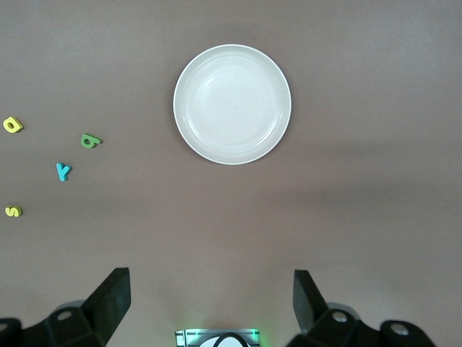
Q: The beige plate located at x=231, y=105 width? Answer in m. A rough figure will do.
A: 0.20
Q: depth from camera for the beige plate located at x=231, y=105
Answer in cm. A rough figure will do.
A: 49
